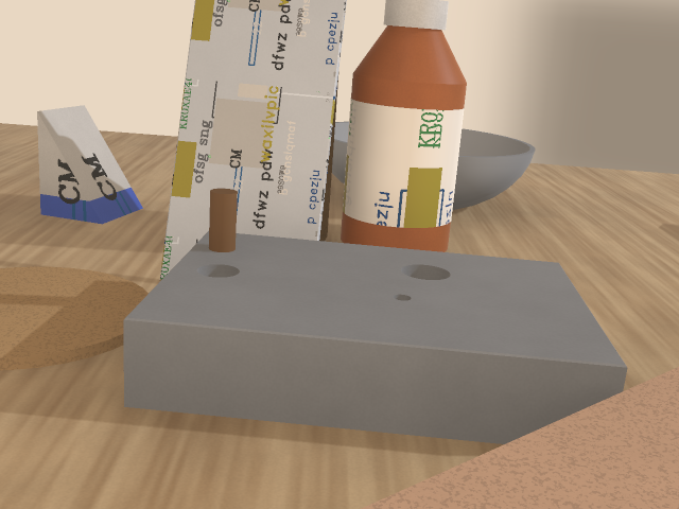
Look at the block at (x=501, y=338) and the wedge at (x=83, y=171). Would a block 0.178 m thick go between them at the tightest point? No
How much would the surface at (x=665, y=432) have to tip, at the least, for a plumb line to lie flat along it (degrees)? About 90 deg
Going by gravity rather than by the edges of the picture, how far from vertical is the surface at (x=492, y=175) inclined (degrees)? About 25 deg
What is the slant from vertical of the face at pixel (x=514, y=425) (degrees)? About 0 deg
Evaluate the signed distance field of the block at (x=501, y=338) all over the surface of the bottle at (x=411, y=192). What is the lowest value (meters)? About 0.077 m
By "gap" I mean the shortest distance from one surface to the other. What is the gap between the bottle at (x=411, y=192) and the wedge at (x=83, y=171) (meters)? About 0.113 m
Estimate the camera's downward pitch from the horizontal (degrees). About 16 deg
